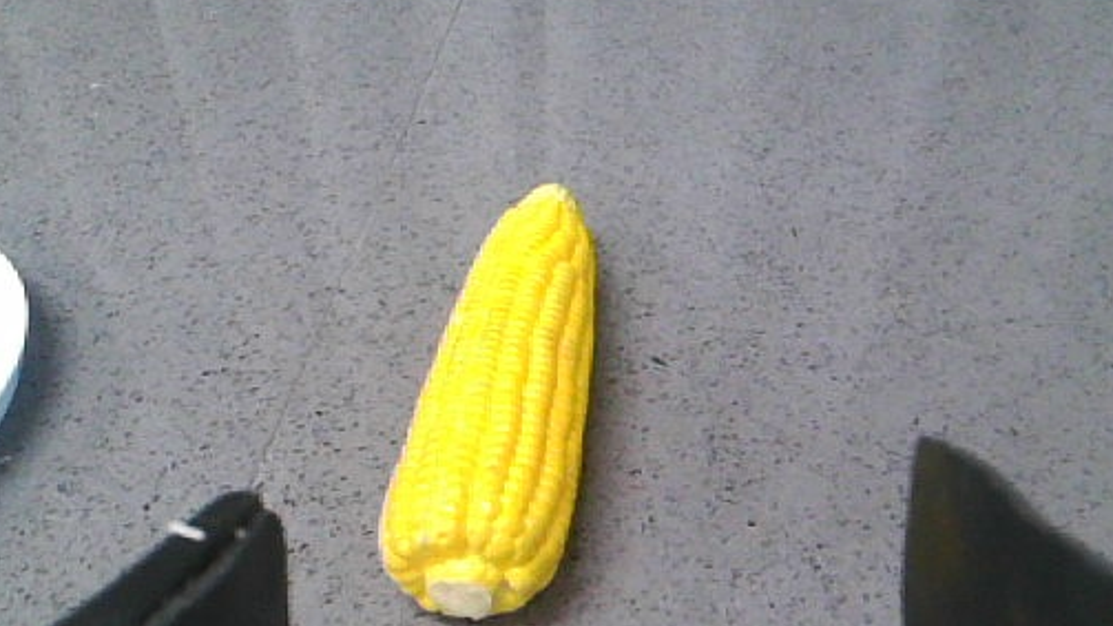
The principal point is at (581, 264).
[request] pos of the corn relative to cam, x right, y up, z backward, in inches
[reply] -1.0, -2.5, -11.0
